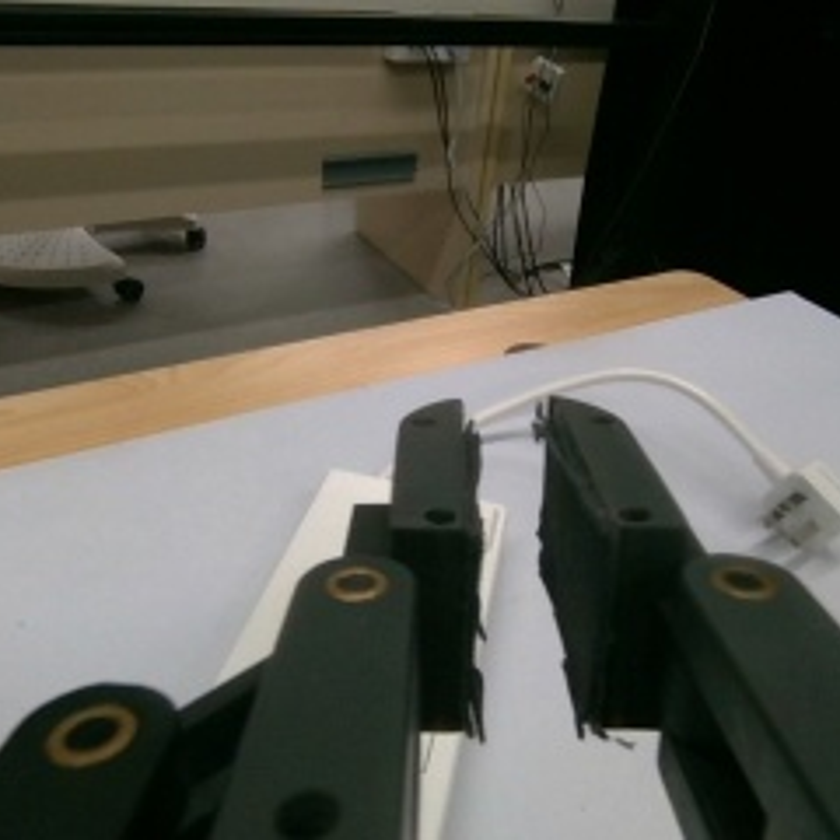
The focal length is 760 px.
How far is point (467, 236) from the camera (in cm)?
172.7
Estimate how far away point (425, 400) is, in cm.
44.9
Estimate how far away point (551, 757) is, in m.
0.27
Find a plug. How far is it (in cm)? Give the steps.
Pixel: (810, 502)
Edges: (784, 533), (839, 478)
Size in the image = √((839 − 784)² + (533 − 478)²) = 78 px
Real size ≈ 3.6 cm
Distance from the camera = focal length × real size / size in the image = 760 × 3.6 / 78 = 35.1 cm
